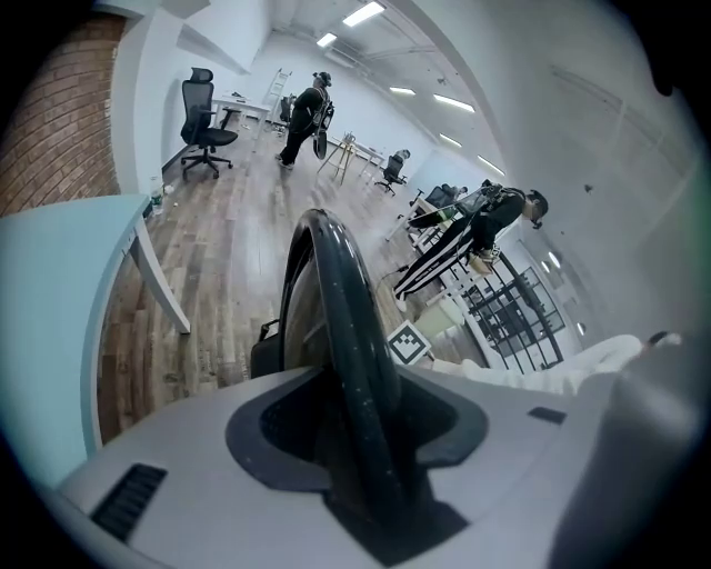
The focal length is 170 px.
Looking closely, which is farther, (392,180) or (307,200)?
(392,180)

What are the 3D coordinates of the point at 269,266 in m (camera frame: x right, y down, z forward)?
(-0.639, -0.137, 1.187)

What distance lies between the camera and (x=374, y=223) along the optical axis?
8.547ft

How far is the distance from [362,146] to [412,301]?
139.93 inches

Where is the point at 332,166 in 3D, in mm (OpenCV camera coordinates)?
(-520, -2891, 3590)

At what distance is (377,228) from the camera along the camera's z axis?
255.3cm

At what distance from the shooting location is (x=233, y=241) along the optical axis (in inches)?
44.47

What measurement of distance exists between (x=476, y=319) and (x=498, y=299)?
485 millimetres

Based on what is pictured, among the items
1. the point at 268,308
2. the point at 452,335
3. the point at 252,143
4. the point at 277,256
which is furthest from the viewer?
the point at 252,143

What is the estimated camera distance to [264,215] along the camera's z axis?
1.477 metres

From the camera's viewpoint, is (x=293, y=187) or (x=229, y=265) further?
(x=293, y=187)

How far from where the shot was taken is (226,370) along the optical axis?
683 mm

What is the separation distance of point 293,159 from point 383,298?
8.776 ft

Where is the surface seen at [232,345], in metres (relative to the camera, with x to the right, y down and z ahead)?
(-0.661, 0.332, 0.771)

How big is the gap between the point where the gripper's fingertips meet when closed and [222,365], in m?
0.969

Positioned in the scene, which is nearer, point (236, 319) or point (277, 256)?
point (236, 319)

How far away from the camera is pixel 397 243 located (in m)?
2.579

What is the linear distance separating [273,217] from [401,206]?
150.10 inches

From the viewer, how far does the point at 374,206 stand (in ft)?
10.314

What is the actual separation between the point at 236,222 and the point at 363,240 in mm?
1441

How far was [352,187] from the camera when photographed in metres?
3.231

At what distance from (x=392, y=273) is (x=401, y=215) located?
2.273m

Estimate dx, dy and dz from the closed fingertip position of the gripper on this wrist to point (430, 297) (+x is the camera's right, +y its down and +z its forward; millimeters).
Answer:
(1016, 121, 2023)

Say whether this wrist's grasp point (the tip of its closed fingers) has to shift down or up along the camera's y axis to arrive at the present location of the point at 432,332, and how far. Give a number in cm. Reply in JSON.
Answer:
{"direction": "down", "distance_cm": 43.3}

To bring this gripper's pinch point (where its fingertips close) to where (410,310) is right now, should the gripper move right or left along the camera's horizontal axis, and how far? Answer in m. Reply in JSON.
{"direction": "right", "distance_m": 0.599}

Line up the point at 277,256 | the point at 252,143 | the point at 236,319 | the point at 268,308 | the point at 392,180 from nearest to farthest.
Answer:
the point at 236,319 → the point at 268,308 → the point at 277,256 → the point at 252,143 → the point at 392,180

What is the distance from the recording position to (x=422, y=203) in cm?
191.4
